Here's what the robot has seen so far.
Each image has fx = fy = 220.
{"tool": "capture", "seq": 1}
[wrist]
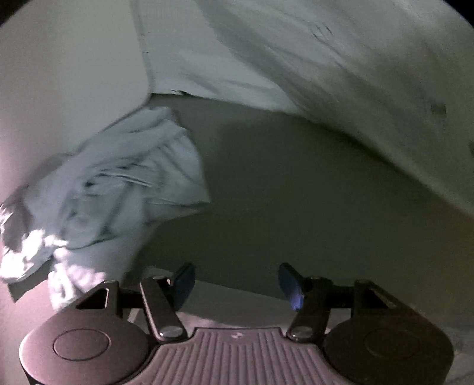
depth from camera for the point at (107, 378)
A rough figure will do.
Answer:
4 cm
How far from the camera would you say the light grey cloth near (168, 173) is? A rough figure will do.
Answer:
25 cm
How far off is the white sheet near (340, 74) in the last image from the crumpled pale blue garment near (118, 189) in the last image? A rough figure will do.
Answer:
34 cm
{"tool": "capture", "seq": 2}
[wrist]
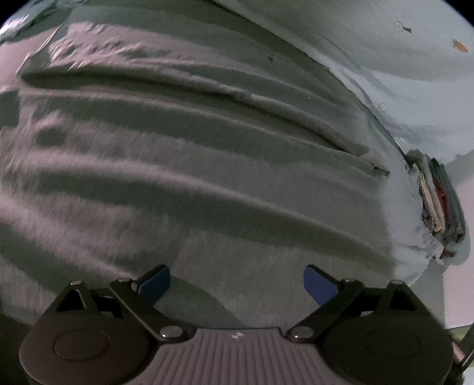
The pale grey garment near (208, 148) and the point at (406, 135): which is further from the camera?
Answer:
the point at (406, 135)
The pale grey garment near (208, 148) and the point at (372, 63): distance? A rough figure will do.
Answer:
58 cm
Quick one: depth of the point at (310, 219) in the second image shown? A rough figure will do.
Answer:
24 cm
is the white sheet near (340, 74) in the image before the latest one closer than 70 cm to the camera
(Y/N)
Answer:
Y
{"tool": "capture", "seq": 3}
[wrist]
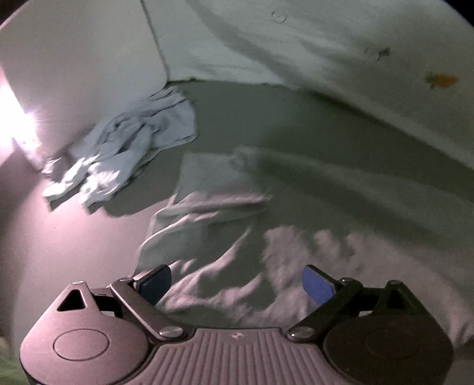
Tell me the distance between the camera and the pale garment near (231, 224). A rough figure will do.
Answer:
25 cm
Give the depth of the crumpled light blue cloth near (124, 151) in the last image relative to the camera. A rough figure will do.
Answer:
30 cm
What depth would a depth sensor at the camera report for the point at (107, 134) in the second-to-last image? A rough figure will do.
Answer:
16 cm
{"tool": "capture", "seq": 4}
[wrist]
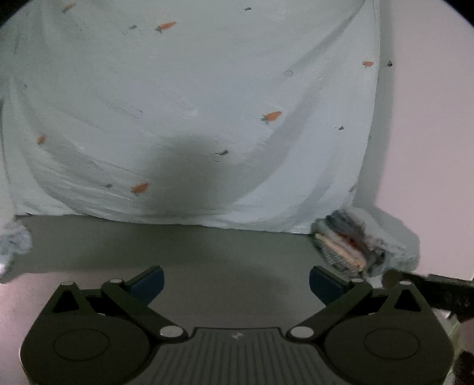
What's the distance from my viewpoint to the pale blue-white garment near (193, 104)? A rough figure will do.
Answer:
58 cm
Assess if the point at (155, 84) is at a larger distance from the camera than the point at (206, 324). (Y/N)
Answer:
Y
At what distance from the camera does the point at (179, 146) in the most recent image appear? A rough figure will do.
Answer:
63 cm
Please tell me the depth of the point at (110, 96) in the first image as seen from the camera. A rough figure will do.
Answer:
32 cm
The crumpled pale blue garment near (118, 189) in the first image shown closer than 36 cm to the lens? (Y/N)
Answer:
Y
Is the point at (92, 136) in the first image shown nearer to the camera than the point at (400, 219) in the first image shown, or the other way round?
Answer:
the point at (400, 219) in the first image shown
